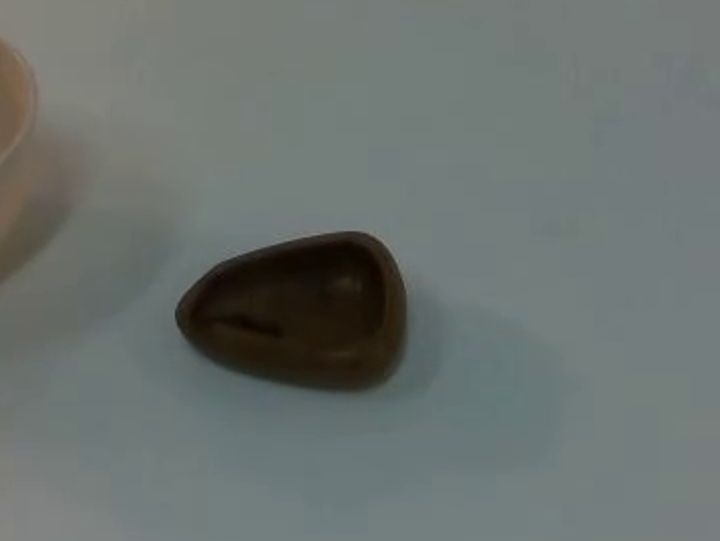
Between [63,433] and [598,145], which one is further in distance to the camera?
[598,145]

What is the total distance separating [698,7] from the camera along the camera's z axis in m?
0.682

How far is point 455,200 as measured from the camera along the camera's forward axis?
22.73 inches

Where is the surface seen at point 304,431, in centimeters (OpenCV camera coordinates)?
(-2.2, 6.4, 48.3)

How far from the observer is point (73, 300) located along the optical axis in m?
0.538

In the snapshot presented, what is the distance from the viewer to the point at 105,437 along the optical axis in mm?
484

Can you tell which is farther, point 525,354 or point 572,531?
point 525,354

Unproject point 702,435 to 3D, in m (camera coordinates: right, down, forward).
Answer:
(0.134, 0.065, 0.477)

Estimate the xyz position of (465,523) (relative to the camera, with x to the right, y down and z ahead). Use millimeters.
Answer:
(39, 94, 450)

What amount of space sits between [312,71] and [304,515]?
0.910ft

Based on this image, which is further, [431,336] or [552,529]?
[431,336]

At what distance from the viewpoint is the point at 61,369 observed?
1.673ft

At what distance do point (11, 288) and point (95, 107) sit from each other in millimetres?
128

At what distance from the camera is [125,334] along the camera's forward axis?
1.714 ft

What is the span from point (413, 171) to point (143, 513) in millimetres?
222

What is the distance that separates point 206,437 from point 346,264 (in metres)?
0.096

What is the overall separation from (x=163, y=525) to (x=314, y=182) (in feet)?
0.657

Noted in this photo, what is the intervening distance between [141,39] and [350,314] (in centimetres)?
24.4

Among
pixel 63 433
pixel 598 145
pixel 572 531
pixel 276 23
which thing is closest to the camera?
pixel 572 531

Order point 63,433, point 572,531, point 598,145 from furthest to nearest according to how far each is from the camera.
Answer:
1. point 598,145
2. point 63,433
3. point 572,531

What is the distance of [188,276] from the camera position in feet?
1.793

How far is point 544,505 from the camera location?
455mm

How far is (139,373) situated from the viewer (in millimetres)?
507
